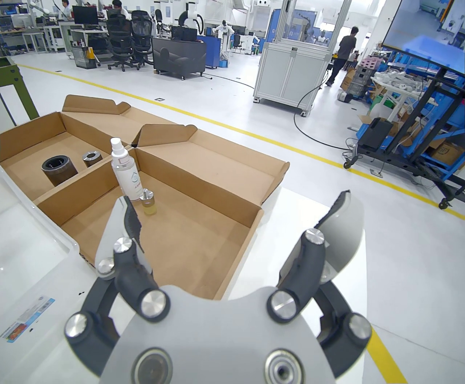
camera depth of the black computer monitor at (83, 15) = 111 in
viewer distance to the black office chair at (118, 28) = 116 in
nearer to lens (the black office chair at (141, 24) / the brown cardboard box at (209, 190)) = The brown cardboard box
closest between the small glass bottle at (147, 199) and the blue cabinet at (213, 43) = The small glass bottle
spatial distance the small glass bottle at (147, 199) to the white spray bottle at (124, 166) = 3 in
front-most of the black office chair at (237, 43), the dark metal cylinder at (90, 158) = The dark metal cylinder
